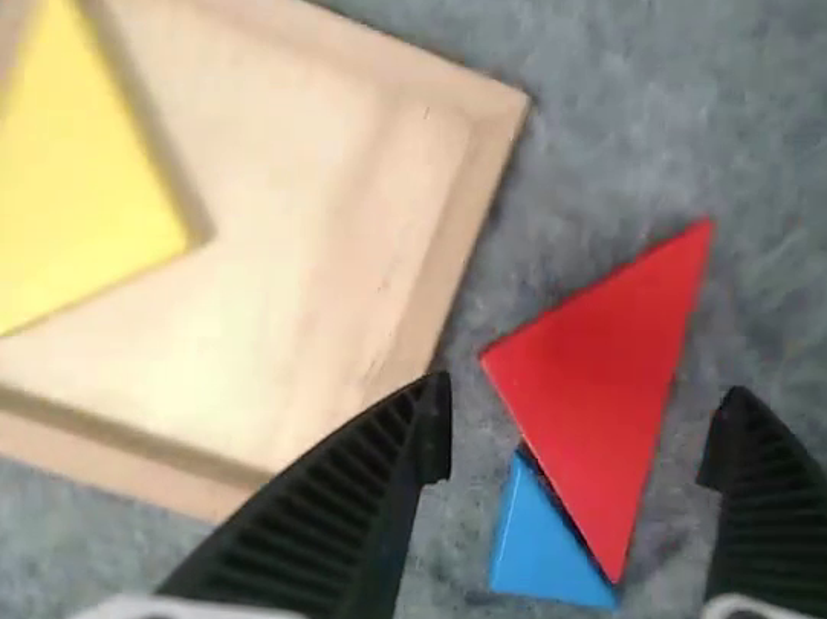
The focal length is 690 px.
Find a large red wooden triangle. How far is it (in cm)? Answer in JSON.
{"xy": [583, 378], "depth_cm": 17.2}
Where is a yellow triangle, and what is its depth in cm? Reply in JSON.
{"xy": [89, 214], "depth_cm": 15.7}
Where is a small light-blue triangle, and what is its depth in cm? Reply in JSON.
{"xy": [541, 561], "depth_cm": 17.2}
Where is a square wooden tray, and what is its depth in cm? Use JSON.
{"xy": [341, 153], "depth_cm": 17.0}
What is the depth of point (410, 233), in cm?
17.2
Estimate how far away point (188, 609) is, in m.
0.071
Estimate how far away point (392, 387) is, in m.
0.166
